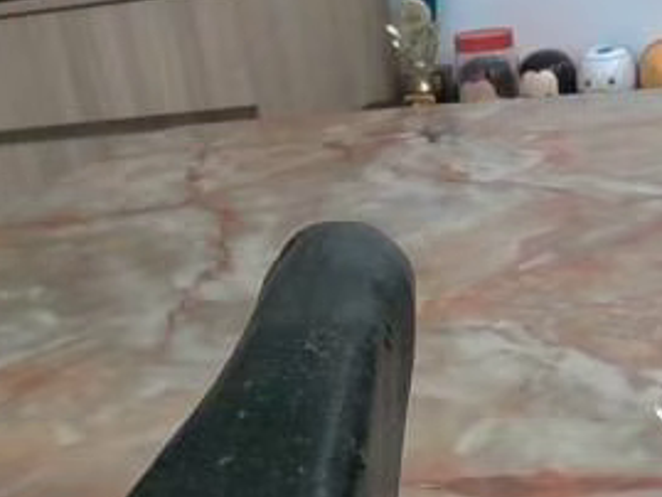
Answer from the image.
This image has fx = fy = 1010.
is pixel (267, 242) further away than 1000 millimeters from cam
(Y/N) N.
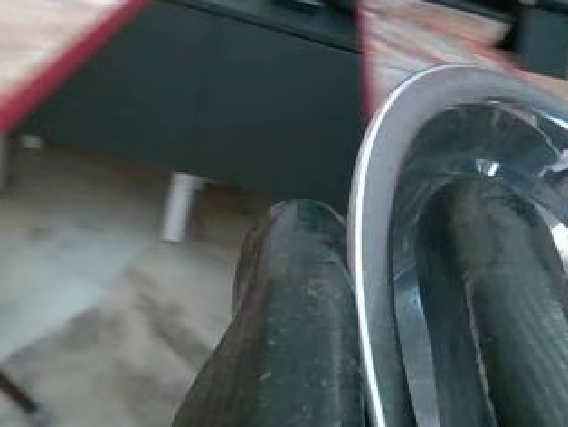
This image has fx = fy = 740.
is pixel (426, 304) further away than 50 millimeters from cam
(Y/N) Y.
